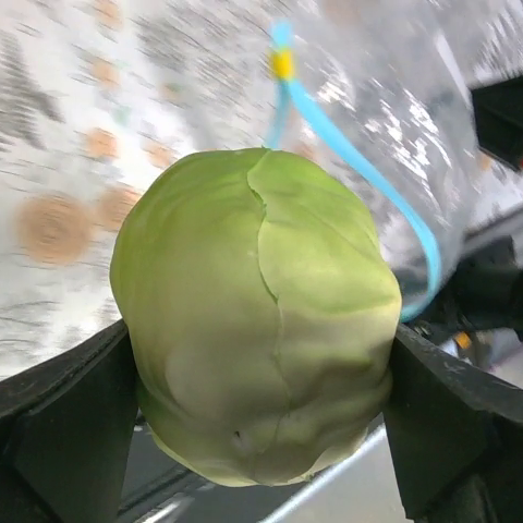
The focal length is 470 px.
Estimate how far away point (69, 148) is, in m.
0.27
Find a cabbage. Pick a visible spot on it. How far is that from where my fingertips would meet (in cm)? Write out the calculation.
Where the fingertips would meet: pixel (260, 325), depth ≈ 14.9 cm
Cabbage: pixel (256, 289), depth ≈ 10.0 cm
Forward = object depth − fingertip depth = 10.0 − 14.9 = -4.9 cm
Right of the fingertips ≈ 0.0 cm
Down from the fingertips ≈ -1.4 cm
Straight-line distance = √(forward² + right² + down²) = √((-4.9)² + 0.0² + (-1.4)²) = 5.1 cm
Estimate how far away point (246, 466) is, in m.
0.11
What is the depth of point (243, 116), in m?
0.33
